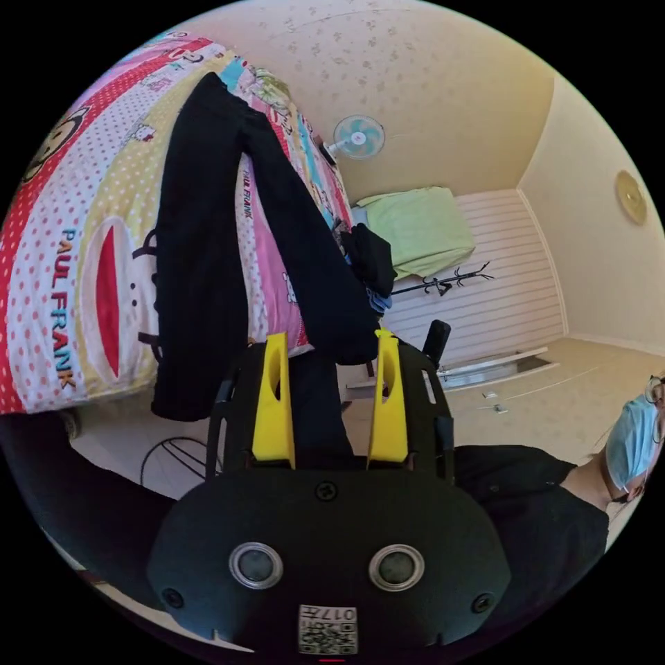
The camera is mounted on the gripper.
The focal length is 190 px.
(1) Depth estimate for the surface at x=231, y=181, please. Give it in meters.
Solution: 0.28
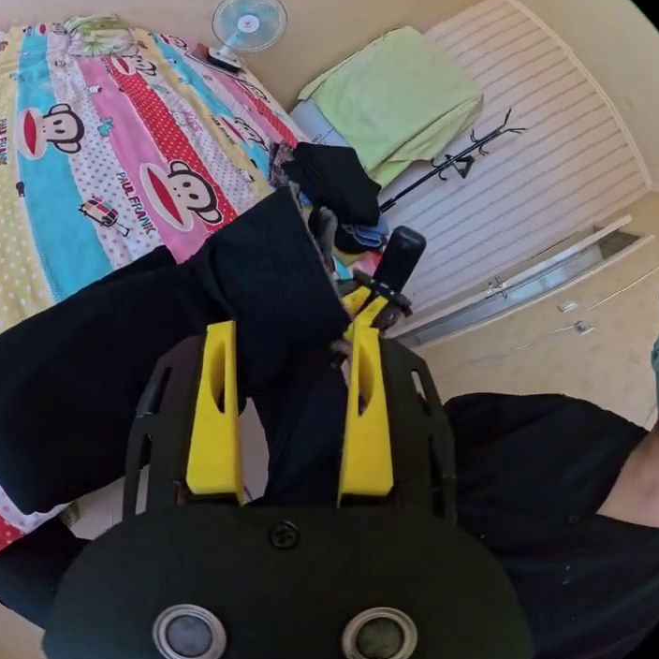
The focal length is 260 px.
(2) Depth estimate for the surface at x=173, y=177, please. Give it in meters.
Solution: 0.45
